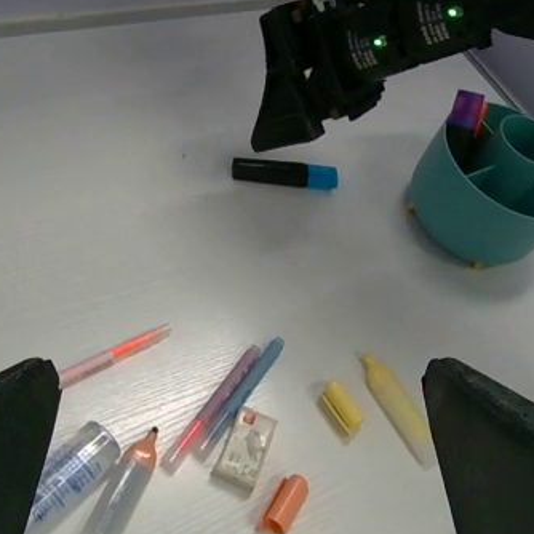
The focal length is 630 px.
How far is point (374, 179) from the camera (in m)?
0.651
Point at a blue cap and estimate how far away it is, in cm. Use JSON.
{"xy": [320, 173], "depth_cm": 60.5}
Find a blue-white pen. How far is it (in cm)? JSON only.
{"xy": [275, 347], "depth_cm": 50.3}
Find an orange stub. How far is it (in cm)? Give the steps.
Position in the image: (288, 499)
Edges: (271, 531), (301, 477)
Size in pixels = sqrt((301 - 271)^2 + (531 - 477)^2) = 62 px
Physical size: about 4.2 cm
Distance = focal length * physical size / size in pixels = 630 * 4.2 / 62 = 42.7 cm
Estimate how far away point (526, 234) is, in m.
0.562
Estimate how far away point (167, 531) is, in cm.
41.3
